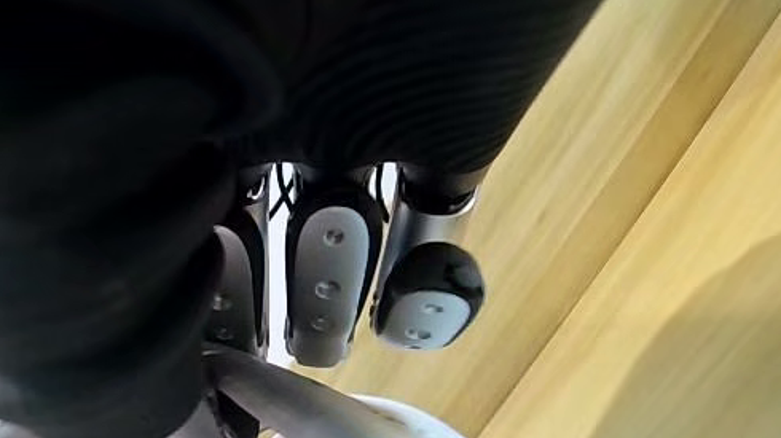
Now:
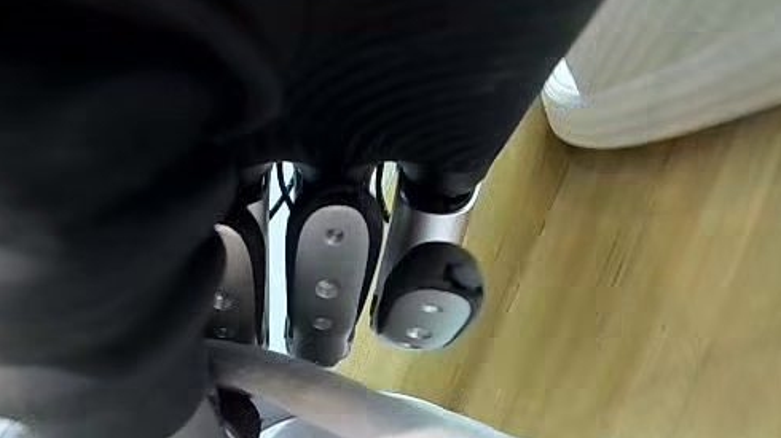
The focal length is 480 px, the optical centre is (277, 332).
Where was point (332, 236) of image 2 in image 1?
moved
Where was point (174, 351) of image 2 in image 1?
on the gripper
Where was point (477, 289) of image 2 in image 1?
on the gripper
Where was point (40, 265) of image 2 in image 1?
on the gripper
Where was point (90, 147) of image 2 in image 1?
on the gripper
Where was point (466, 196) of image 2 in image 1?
on the gripper
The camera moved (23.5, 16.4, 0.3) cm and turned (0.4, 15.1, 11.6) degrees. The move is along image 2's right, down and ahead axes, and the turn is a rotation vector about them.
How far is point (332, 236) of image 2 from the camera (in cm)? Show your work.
Same point in image 1: it moved, so can't triangulate
Estimated depth ~ 9.6 cm
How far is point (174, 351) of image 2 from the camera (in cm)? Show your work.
Same point in image 1: it moves with the camera, so can't triangulate
Estimated depth ~ 6.5 cm
